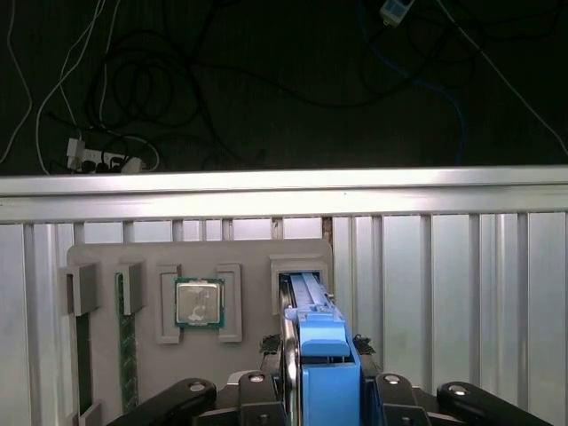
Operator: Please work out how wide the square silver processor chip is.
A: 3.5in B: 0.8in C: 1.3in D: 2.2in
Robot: C
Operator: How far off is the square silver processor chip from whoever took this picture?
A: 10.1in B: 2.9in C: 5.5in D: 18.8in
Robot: A
